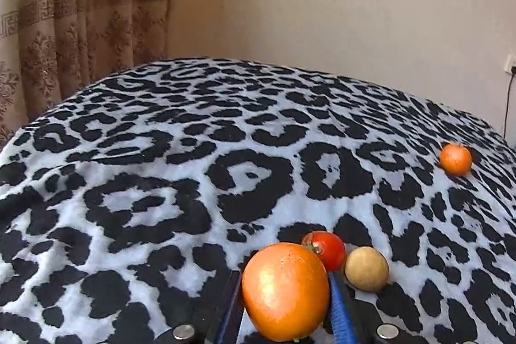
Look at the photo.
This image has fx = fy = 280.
Let me know whether the large orange fruit at [284, 279] exceeds 60 millimetres in width.
A. No
B. Yes

A. No

Between the large orange fruit at [284, 279] and the small orange at [454, 159], what's closest to the camera?
A. the large orange fruit
B. the small orange

A. the large orange fruit

distance camera the small red tomato at [328, 246]
A. 80 millimetres
B. 160 millimetres
C. 40 millimetres
D. 20 millimetres

B. 160 millimetres

Q: distance between the small red tomato at [328, 246] and the small orange at [454, 159]?
A. 206 millimetres
B. 26 millimetres
C. 52 millimetres
D. 103 millimetres

A. 206 millimetres

